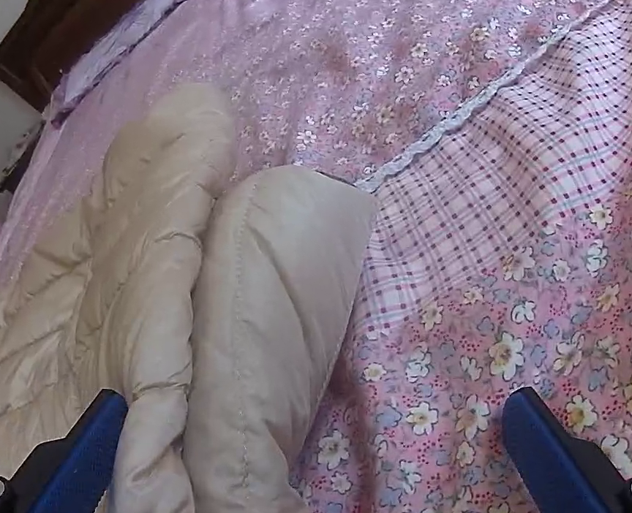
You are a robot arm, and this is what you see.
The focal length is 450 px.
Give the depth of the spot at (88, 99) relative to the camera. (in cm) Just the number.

124.9

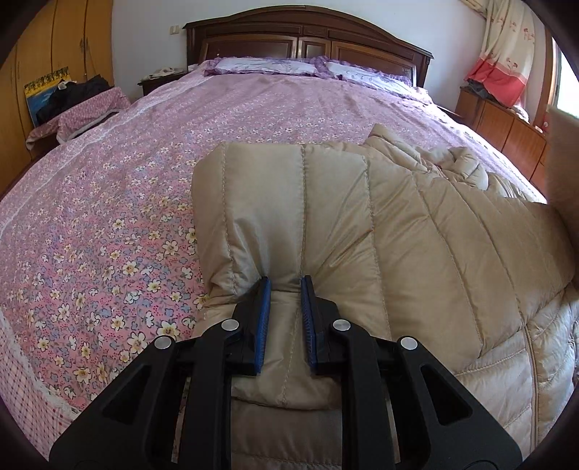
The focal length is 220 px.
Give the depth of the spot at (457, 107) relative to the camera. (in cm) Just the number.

146.8

